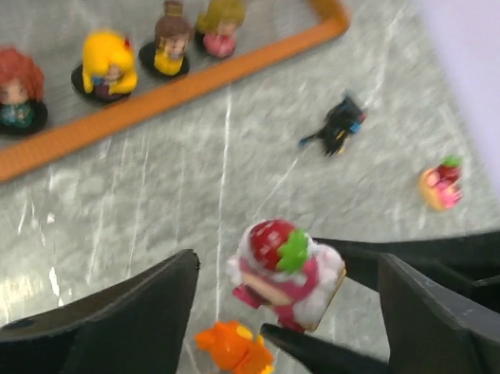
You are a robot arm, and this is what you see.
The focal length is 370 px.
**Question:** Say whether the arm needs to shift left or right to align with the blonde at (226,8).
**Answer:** left

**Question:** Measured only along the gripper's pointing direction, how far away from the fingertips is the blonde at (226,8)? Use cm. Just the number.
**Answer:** 28.6

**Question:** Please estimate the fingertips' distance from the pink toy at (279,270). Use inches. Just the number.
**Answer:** 0.4

